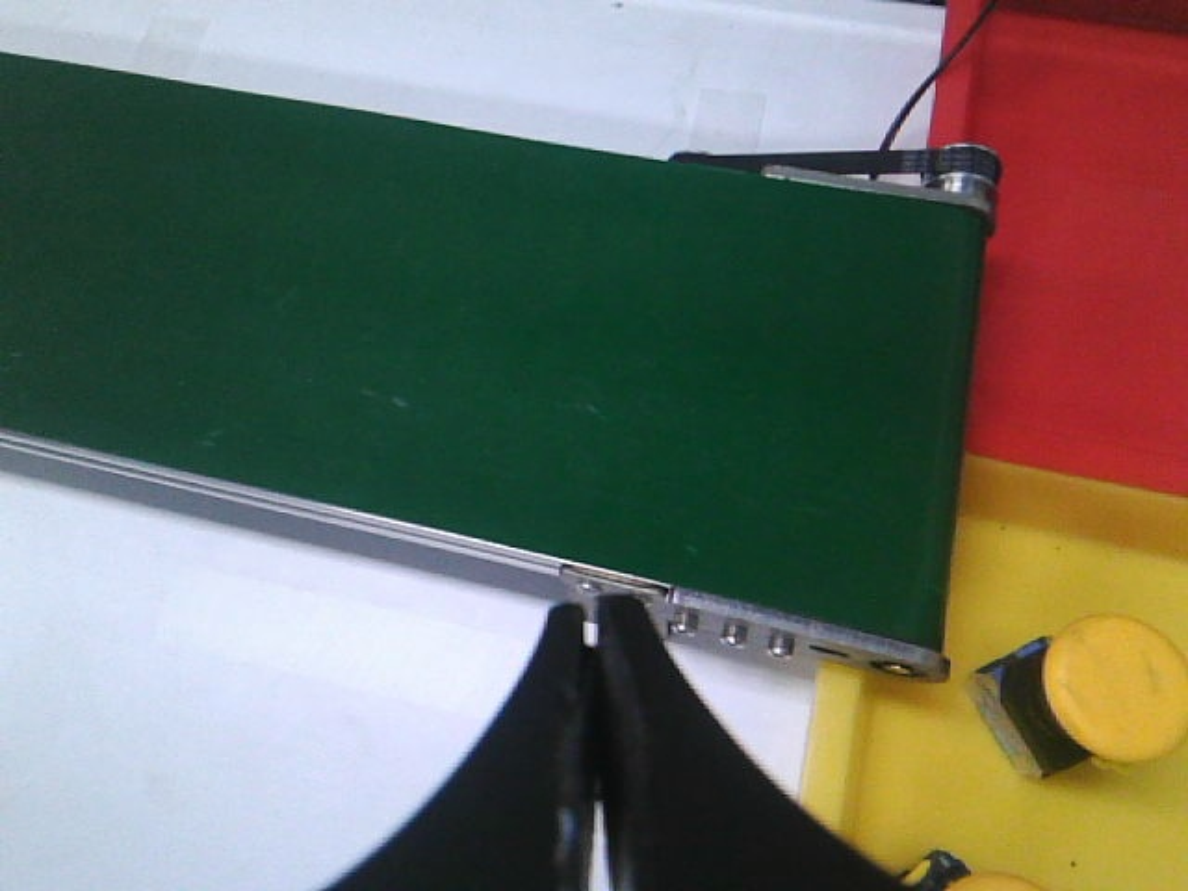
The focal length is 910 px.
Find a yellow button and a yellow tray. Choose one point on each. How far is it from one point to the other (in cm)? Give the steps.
Yellow button: at (1116, 676), depth: about 24.4 cm
Yellow tray: at (910, 774), depth: about 30.8 cm
Gap across the image: about 6.0 cm
Depth gap = 30.8 - 24.4 = 6.4 cm
Total distance = sqrt(gap across the image^2 + depth gap^2) = sqrt(6.0^2 + 6.4^2) = 8.8 cm
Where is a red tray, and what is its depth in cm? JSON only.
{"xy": [1070, 84], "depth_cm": 40.9}
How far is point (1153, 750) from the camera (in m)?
0.24
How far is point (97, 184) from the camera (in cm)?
33.8
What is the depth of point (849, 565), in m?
0.27
